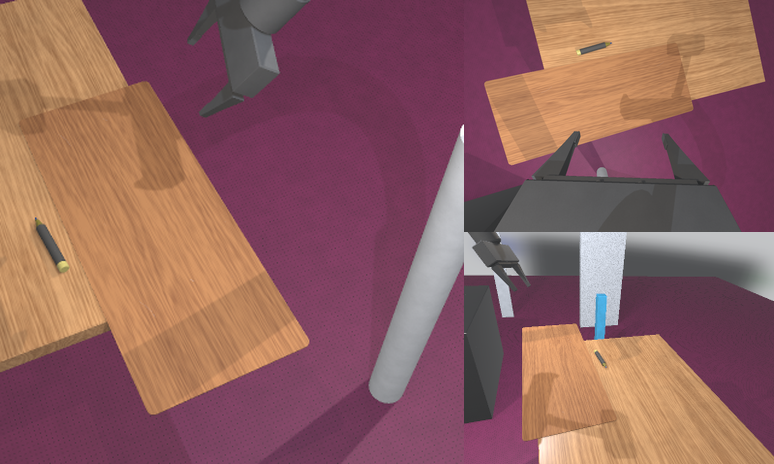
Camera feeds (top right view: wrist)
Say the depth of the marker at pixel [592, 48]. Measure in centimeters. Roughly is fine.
42 centimeters, roughly.

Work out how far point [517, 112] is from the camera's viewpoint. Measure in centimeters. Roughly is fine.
I'd estimate 39 centimeters.

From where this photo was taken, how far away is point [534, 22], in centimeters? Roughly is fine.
I'd say 41 centimeters.

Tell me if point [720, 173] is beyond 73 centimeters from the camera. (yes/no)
Yes.

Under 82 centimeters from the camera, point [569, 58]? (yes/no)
Yes.

